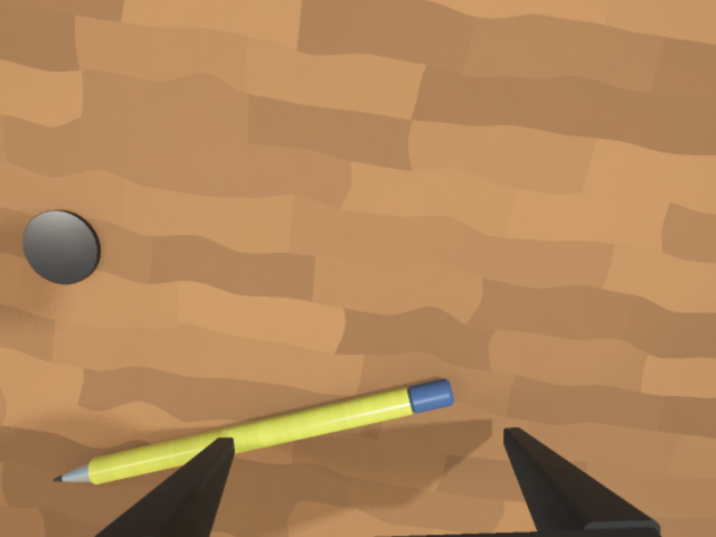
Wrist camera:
How far away does the coin located at 62,246 sit from the point where this was shot?
(a) 27.0 cm (b) 7.8 cm (c) 14.6 cm

(c) 14.6 cm

farther from camera: the point at 476,60 than the point at 81,505?
(a) Yes (b) No

(b) No

Distance of the pen located at 267,432 from the lens?
(a) 15.1 cm (b) 9.2 cm

(a) 15.1 cm

Distance between the coin located at 62,246 and the pen located at 267,432 please
(a) 4.4 cm (b) 7.7 cm (c) 13.5 cm

(b) 7.7 cm

Between the point at 219,69 and the point at 156,439, which is nearer the lens?
(a) the point at 219,69 (b) the point at 156,439

(a) the point at 219,69

What distance separates the point at 453,364 from the camera?
(a) 15.3 cm (b) 10.8 cm

(a) 15.3 cm

Distance of the point at 194,319 from the lens?
(a) 15.2 cm (b) 33.3 cm

(a) 15.2 cm

